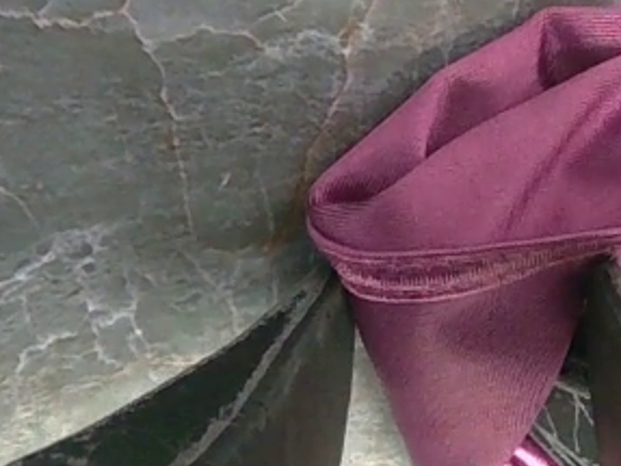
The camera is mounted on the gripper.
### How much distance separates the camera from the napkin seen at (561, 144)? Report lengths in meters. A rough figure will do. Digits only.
0.14

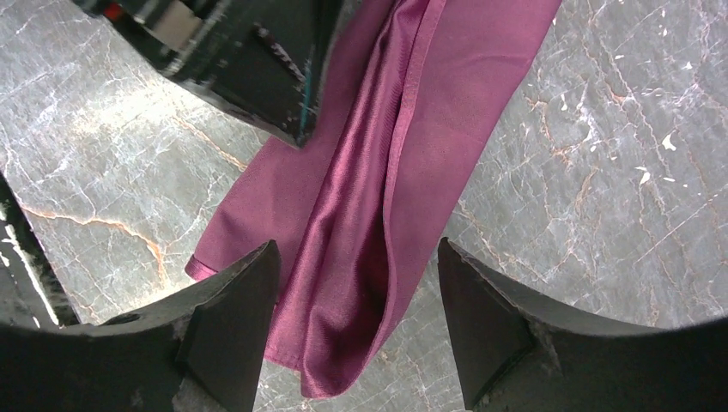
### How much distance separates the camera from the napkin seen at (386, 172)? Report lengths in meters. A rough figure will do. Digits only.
0.18

